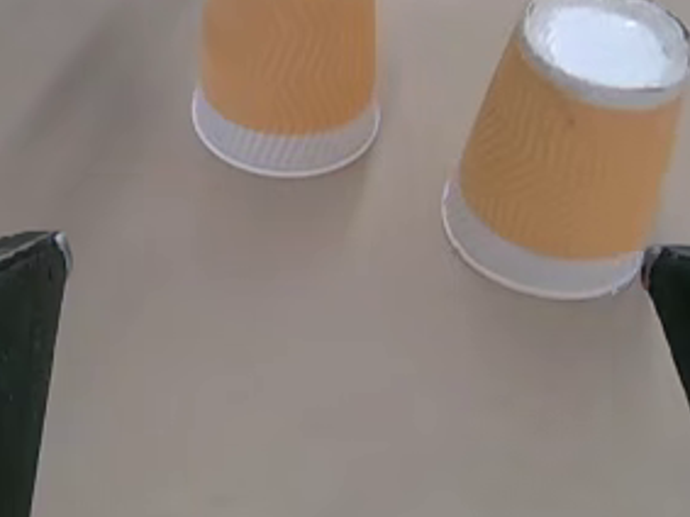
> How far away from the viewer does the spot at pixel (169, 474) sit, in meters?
Roughly 0.273 m.
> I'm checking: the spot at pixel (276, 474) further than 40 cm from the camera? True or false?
False.
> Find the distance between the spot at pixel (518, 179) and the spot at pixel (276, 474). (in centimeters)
Roughly 11.6 cm.
